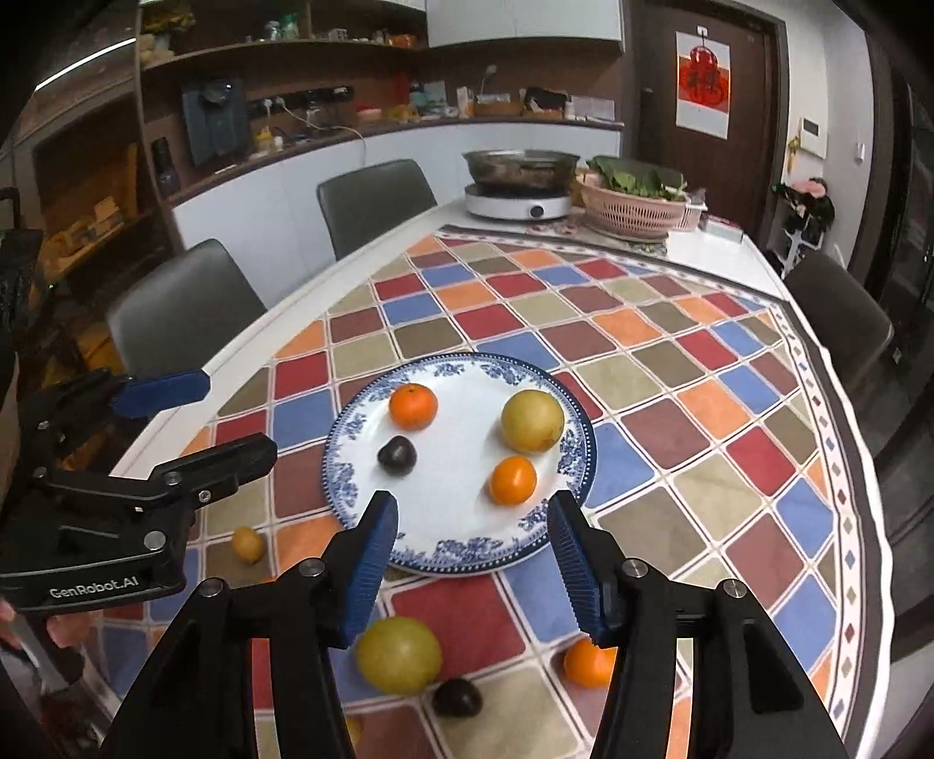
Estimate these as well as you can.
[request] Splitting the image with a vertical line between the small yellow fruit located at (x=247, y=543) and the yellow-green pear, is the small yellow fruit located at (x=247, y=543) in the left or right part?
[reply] Left
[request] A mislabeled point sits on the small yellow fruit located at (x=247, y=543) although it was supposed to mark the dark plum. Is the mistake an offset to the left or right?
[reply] Left
